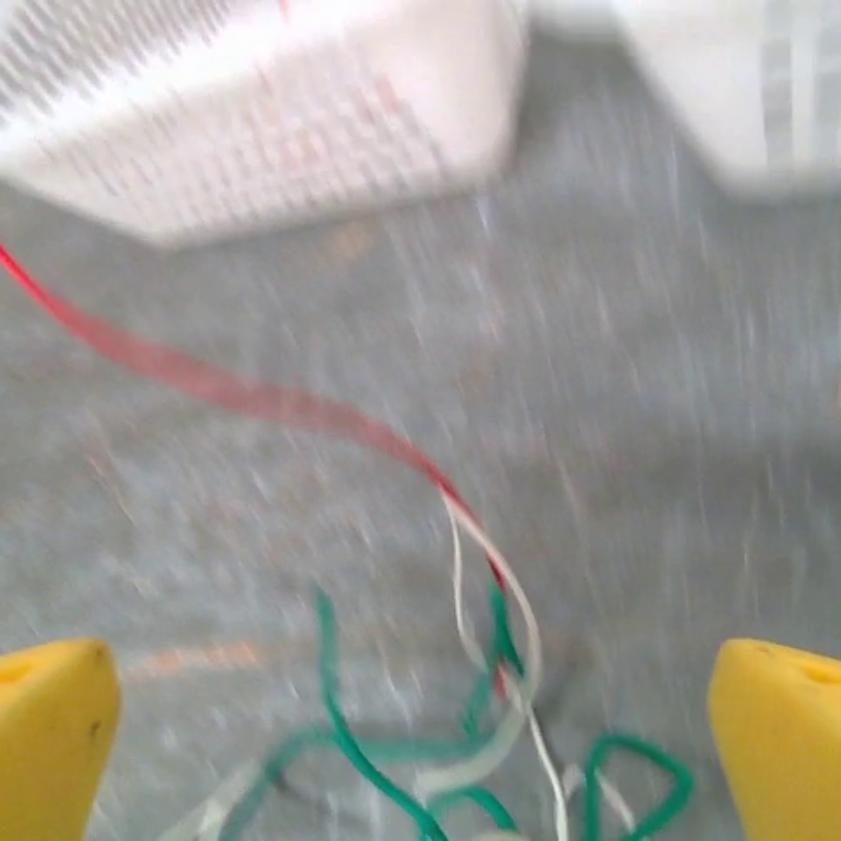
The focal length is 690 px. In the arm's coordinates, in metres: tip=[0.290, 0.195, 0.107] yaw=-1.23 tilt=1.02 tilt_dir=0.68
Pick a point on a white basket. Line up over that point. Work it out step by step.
White basket: at (181, 121)
Going straight down, the gripper lands at: (601, 717)
Gap right in the picture ≈ -0.097 m
Gap up in the picture ≈ 0.183 m
Picture right, in the arm's axes = (cos(yaw), sin(yaw)) = (cos(-1.23), sin(-1.23)) = (0.334, -0.942)
Picture up, in the arm's axes = (-sin(yaw), cos(yaw)) = (0.942, 0.334)
Move = gap right * picture right + gap up * picture up = -0.097 * (0.334, -0.942) + 0.183 * (0.942, 0.334) = (0.140, 0.152) m
Target = tip + move = (0.290, 0.195) + (0.140, 0.152) = (0.430, 0.347) m
Length of the move = sqrt(0.140^2 + 0.152^2) = 0.207 m
Lined up before the move (within 0.02 m)? 0.207 >= 0.02, so no
